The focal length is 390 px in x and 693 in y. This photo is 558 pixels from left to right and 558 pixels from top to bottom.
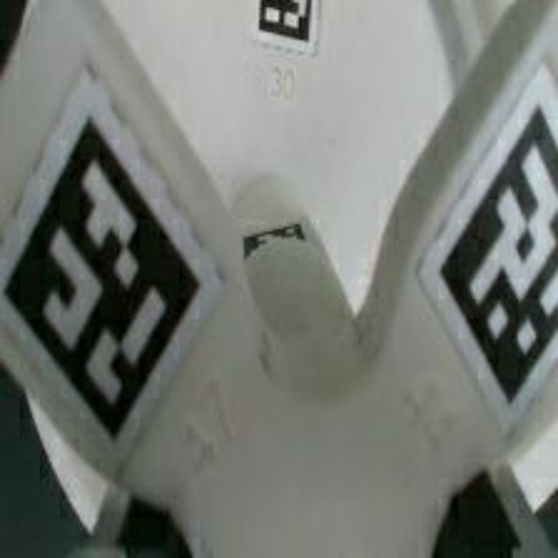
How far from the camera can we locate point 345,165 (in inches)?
6.61

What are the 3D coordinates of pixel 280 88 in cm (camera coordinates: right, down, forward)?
(-0.1, -4.2, 15.9)

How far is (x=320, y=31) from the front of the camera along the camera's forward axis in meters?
0.156

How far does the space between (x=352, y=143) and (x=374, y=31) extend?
26 millimetres

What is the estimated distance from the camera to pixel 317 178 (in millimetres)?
167

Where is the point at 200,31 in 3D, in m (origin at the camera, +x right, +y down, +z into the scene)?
(-0.031, -0.052, 0.151)

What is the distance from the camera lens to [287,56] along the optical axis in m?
0.157

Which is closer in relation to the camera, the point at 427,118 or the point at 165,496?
the point at 165,496

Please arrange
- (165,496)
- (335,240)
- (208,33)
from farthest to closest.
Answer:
(335,240) → (208,33) → (165,496)

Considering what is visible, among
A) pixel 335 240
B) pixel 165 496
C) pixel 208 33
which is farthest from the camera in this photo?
pixel 335 240

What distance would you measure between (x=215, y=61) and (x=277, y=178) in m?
0.036

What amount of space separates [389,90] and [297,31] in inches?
1.61

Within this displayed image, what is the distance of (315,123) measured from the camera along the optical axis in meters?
0.163

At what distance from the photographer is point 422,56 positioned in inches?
6.36

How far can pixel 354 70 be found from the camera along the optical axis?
161 mm

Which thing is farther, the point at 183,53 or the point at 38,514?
the point at 38,514

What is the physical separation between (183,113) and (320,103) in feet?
0.181

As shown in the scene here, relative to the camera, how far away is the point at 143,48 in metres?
0.149

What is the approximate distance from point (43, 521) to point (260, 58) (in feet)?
0.505

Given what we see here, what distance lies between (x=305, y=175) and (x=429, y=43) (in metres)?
0.059

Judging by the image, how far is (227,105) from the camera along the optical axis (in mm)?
157

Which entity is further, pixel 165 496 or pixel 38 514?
pixel 38 514

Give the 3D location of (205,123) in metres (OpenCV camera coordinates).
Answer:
(-0.031, -0.034, 0.158)
